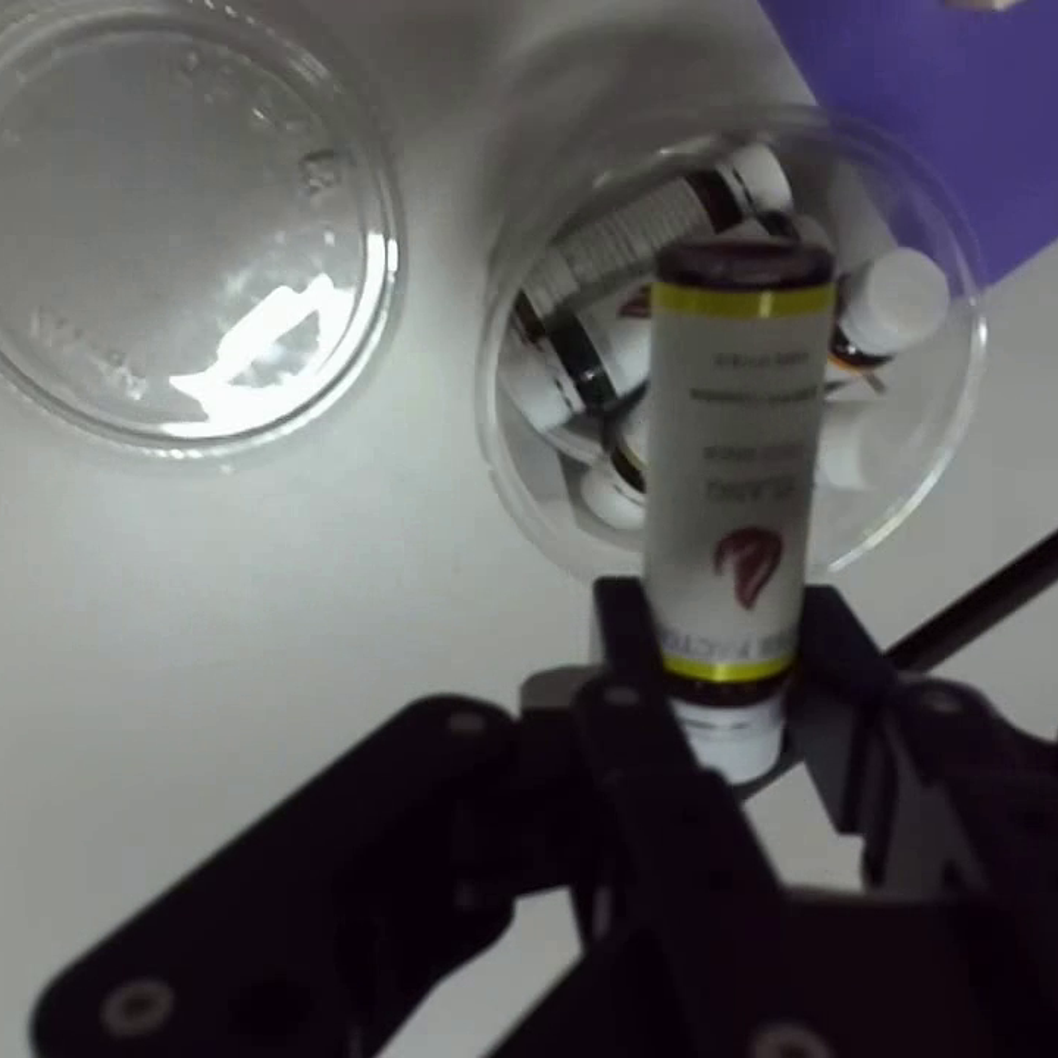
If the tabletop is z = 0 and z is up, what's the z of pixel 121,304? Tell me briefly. Pixel 121,304 is 0 mm above the tabletop.
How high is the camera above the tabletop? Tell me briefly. The lens's height over the tabletop is 297 mm.
